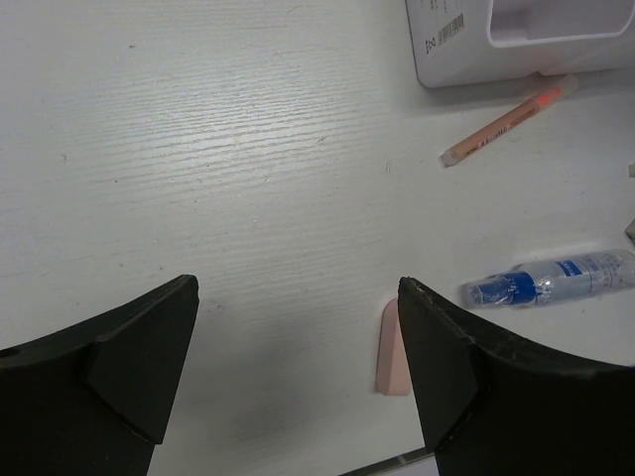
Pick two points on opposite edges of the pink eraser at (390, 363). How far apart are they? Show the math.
True span ≈ 5.0 cm
Edge pixels: (382, 318), (396, 395)
Apparent span = √((396 - 382)² + (395 - 318)²) = 78 px
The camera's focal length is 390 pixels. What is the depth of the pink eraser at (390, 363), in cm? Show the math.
Depth = focal length · true span / apparent span = 390 · 5.0 / 78 = 25.0 cm
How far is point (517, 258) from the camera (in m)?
0.29
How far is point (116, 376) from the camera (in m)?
0.09
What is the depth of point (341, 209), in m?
0.26
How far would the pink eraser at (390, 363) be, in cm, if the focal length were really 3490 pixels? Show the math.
Depth = focal length · true span / apparent span = 3490 · 5.0 / 78 = 223.7 cm
